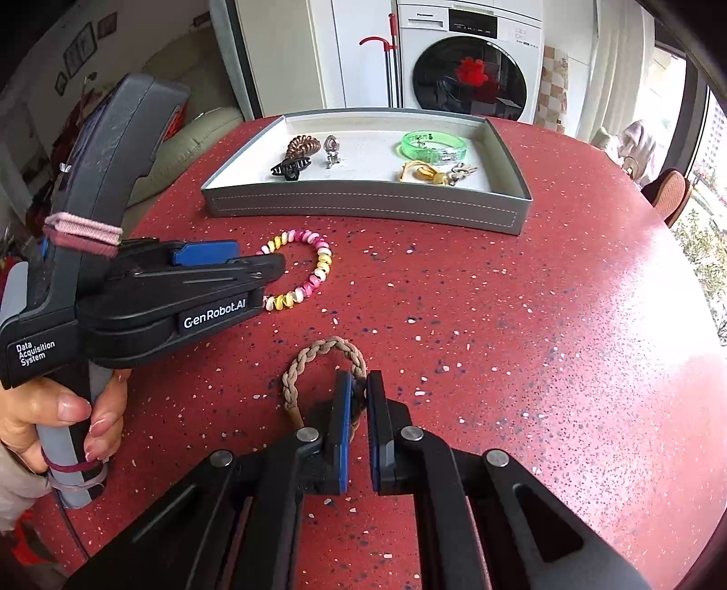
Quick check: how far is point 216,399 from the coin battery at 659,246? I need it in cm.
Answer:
not visible
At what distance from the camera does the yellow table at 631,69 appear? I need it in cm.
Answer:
can't see any yellow table
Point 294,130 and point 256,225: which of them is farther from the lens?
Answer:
point 294,130
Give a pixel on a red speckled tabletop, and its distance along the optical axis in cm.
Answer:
522,317, 15.7 cm
